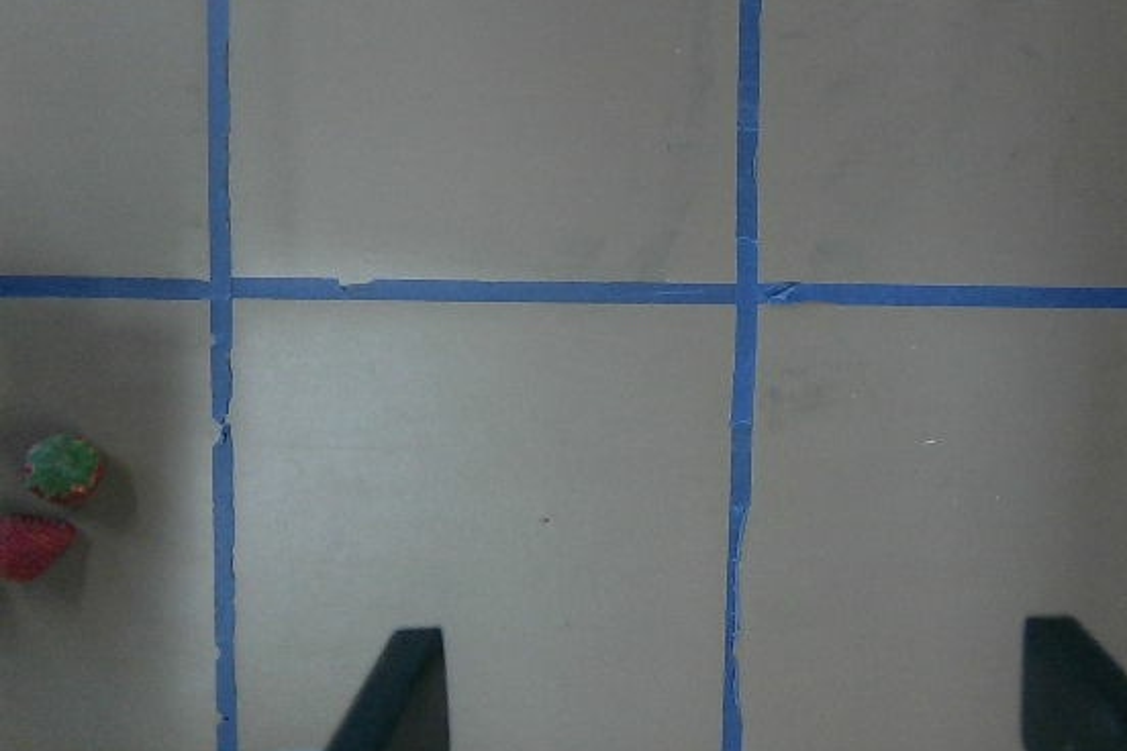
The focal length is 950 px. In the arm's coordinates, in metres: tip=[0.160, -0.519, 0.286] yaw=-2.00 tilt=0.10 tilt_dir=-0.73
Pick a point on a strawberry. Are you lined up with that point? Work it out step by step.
Strawberry: pixel (33, 543)
Spot straight below the gripper: (672, 418)
Gap right in the image ≈ -0.288 m
Gap up in the image ≈ -0.046 m
Image right, in the arm's axes = (cos(yaw), sin(yaw)) = (cos(-2.00), sin(-2.00)) = (-0.416, -0.909)
Image up, in the arm's axes = (-sin(yaw), cos(yaw)) = (0.909, -0.416)
Move = gap right · image right + gap up · image up = -0.288 · (-0.416, -0.909) + (-0.046) · (0.909, -0.416) = (0.078, 0.281) m
Goal = tip + move = (0.160, -0.519) + (0.078, 0.281) = (0.238, -0.238) m
Distance to move = √(0.078² + 0.281²) = 0.292 m
Lined up (within 0.02 m)? 0.292 ≥ 0.02, so no
